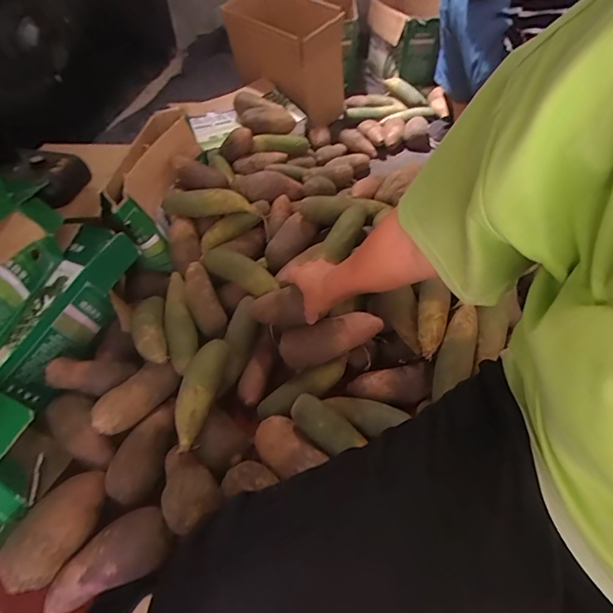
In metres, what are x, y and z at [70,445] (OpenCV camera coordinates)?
(-0.378, 0.223, 0.680)

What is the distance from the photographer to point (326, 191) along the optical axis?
102.8cm

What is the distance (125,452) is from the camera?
0.647 meters

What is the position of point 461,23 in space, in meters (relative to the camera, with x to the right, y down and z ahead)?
(0.403, -0.736, 1.103)

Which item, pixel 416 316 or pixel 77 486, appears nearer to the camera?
pixel 77 486

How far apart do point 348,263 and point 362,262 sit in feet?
0.155

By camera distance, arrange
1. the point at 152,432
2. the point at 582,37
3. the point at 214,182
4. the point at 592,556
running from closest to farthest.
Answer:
the point at 582,37 → the point at 592,556 → the point at 152,432 → the point at 214,182

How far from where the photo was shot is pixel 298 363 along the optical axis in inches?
29.22

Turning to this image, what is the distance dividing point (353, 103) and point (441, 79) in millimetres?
430

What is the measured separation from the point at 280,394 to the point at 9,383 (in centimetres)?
45.1

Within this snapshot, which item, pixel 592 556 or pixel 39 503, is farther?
pixel 39 503

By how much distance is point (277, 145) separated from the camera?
1243 millimetres

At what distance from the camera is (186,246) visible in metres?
0.926

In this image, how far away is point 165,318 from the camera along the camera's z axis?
80.8cm

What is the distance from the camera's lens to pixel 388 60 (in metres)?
1.638

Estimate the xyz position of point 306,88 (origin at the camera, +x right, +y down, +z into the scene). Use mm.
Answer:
(-1, -685, 1337)

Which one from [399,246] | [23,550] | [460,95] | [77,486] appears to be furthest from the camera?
[460,95]

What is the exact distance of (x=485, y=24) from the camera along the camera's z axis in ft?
3.343

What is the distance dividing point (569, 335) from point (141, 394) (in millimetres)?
637

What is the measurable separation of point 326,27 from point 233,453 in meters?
1.265

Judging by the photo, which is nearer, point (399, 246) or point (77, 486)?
point (399, 246)

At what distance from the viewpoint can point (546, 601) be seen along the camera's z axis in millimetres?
274

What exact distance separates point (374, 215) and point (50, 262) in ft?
2.021
